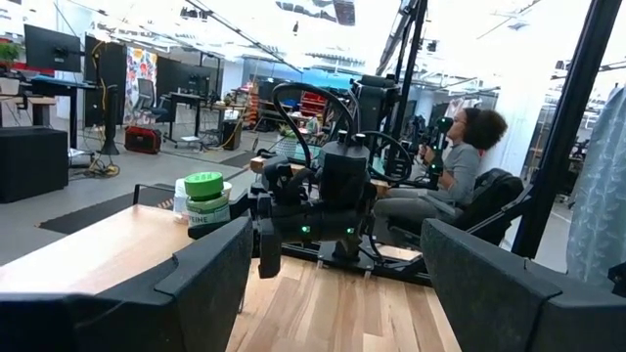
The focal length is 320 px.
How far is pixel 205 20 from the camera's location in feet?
17.55

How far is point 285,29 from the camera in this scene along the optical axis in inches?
207.30

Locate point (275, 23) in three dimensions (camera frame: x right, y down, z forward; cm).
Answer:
(-66.5, -257.9, 526.6)

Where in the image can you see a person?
[460, 161]

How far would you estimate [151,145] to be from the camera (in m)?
4.96

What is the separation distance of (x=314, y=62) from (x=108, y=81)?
309.0 cm

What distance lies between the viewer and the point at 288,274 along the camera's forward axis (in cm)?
68.2

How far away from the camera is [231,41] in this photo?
5426 mm

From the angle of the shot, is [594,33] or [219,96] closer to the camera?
[594,33]

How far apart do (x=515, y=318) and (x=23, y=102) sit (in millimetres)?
4374

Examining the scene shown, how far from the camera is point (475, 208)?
1.51 m

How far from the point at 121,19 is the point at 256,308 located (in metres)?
6.25

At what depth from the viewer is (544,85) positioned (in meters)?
3.71

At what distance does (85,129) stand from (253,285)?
4.90 meters

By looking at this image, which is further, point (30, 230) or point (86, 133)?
point (86, 133)

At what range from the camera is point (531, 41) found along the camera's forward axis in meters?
4.01

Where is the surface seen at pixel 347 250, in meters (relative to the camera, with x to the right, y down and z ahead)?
(0.076, 0.169, 0.740)
